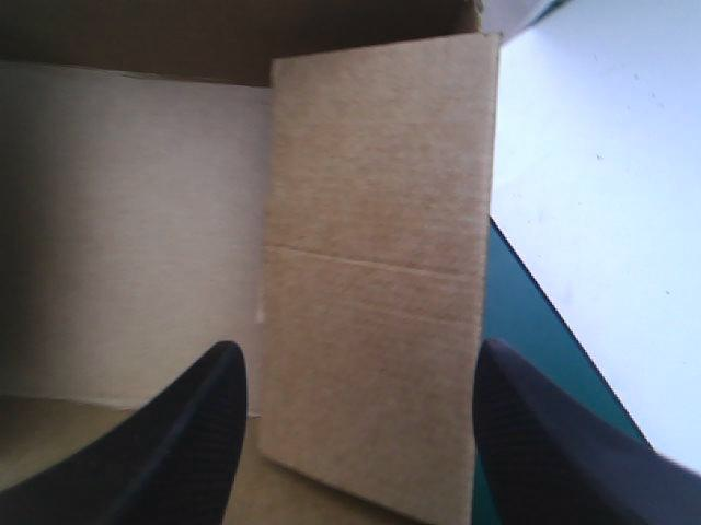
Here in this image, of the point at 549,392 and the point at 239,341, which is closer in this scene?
the point at 549,392

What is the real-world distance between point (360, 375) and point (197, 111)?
6.82 inches

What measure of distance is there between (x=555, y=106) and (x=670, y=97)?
0.210ft

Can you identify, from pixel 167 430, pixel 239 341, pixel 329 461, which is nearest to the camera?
pixel 167 430

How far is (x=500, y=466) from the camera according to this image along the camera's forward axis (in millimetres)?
103

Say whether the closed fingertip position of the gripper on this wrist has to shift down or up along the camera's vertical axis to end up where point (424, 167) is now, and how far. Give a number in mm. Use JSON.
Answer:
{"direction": "up", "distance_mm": 57}

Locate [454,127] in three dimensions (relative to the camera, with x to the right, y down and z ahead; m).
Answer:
(0.036, -0.038, 0.189)

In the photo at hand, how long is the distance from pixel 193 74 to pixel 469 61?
16.4 cm

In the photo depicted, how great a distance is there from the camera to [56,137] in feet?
0.972

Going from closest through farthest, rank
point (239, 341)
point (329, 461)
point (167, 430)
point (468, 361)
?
point (167, 430), point (468, 361), point (329, 461), point (239, 341)

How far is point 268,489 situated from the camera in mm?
229

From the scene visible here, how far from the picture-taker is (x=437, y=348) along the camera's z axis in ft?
0.639

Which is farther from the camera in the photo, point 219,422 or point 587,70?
point 587,70

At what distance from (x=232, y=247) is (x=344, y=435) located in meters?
0.123

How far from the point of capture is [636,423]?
296mm

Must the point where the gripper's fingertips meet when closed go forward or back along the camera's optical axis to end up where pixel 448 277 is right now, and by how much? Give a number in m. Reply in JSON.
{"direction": "forward", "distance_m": 0.070}

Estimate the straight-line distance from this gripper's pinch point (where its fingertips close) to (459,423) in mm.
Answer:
84

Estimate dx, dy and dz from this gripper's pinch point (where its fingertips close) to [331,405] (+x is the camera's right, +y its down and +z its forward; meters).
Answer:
(-0.009, 0.037, 0.099)

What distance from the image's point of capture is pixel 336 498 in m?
0.225

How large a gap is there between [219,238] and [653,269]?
0.238 m

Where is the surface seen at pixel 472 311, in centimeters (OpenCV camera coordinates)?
(4.3, 2.6, 18.8)

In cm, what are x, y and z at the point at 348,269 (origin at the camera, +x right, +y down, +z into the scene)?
(0.0, 1.3, 21.6)

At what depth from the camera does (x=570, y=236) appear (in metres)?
0.299

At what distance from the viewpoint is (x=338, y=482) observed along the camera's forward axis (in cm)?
22.0

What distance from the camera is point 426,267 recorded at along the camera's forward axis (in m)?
0.196

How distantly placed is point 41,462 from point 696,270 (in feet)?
1.127

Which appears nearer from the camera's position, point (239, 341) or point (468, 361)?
point (468, 361)
